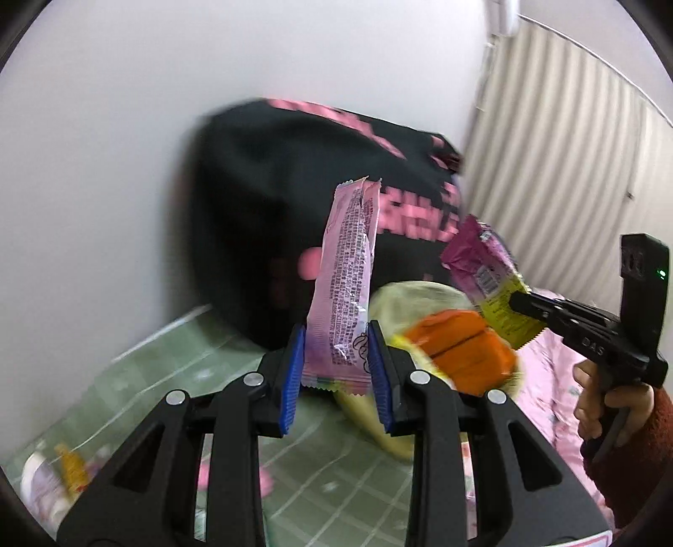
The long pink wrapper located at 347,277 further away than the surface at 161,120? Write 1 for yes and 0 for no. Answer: 0
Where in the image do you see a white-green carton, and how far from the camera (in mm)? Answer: No white-green carton in view, so I can't say.
